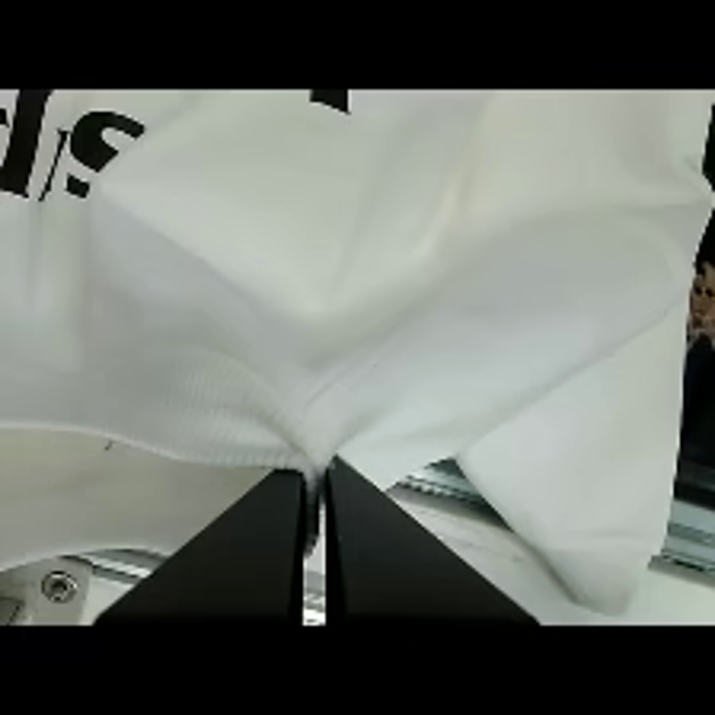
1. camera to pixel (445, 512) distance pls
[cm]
43.5 centimeters.
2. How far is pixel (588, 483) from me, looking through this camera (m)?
0.413 meters.
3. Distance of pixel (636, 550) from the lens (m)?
0.424 meters.
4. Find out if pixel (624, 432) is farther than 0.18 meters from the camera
Yes.
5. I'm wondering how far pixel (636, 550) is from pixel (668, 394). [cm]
9.5 centimeters.
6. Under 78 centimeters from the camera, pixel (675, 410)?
Yes.
